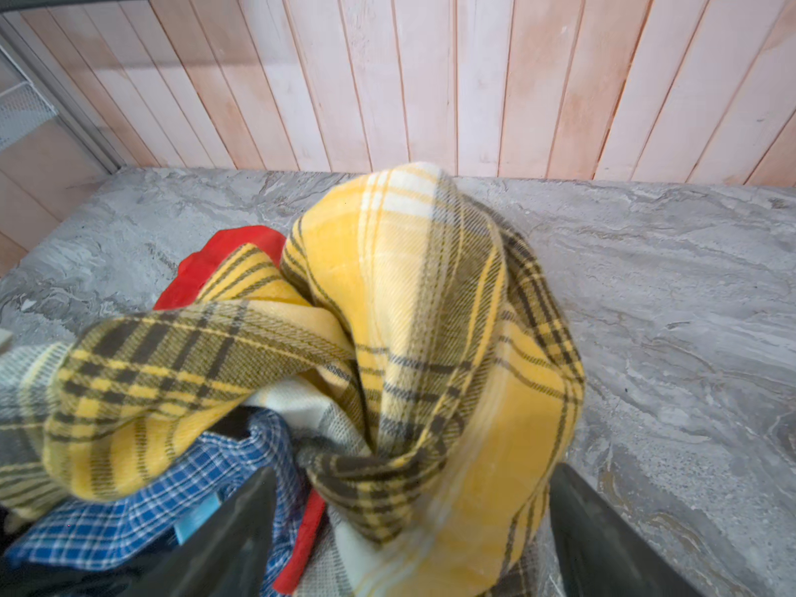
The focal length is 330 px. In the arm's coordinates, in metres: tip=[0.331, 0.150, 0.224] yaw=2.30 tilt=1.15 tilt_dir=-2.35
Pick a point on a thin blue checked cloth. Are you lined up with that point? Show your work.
Thin blue checked cloth: pixel (87, 536)
Going straight down, the gripper lands at: (419, 499)
Gap right in the image: about -0.141 m
Gap up in the image: about -0.007 m
Image right, in the arm's axes = (cos(yaw), sin(yaw)) = (cos(2.30), sin(2.30)) = (-0.666, 0.746)
Image up, in the arm's axes = (-sin(yaw), cos(yaw)) = (-0.746, -0.666)
Move = gap right * image right + gap up * image up = -0.141 * (-0.666, 0.746) + (-0.007) * (-0.746, -0.666) = (0.099, -0.101) m
Goal = tip + move = (0.331, 0.150) + (0.099, -0.101) = (0.430, 0.049) m
Distance to move = sqrt(0.099^2 + (-0.101)^2) = 0.141 m
Lined up (within 0.02 m)? 0.141 >= 0.02, so no
